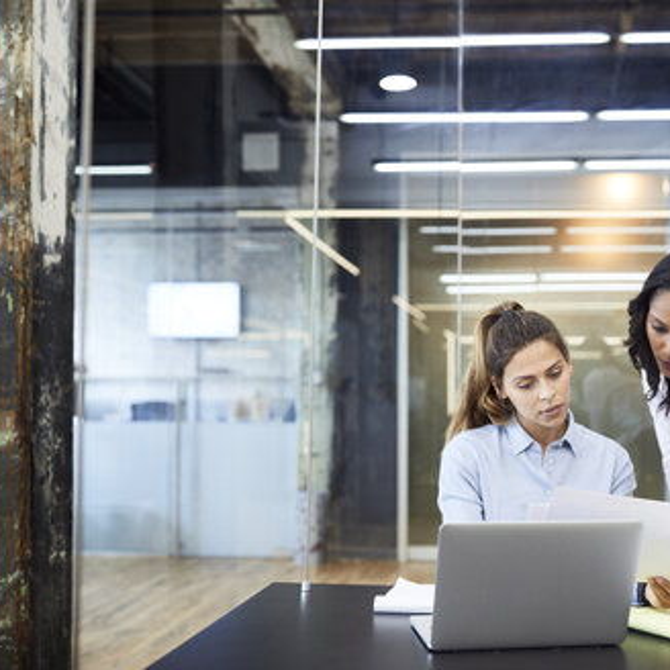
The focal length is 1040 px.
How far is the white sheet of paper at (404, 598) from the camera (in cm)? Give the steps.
Edge pixels: (374, 598), (434, 599)
True size: about 10.4 cm
Size in the image = sqrt((434 - 374)^2 + (599 - 598)^2) = 60 px
Distance = focal length * true size / size in the image = 1040 * 10.4 / 60 = 180.3 cm
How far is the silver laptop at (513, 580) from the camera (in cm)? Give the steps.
Edge pixels: (411, 619), (629, 613)
True size: about 31.3 cm
Size in the image = sqrt((629 - 411)^2 + (619 - 613)^2) = 218 px
Distance = focal length * true size / size in the image = 1040 * 31.3 / 218 = 149.3 cm
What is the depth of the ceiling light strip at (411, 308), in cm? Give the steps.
Edge pixels: (393, 296), (425, 319)
True size: about 19.1 cm
Size in the image = sqrt((425 - 393)^2 + (319 - 296)^2) = 39 px
Distance = focal length * true size / size in the image = 1040 * 19.1 / 39 = 509.3 cm
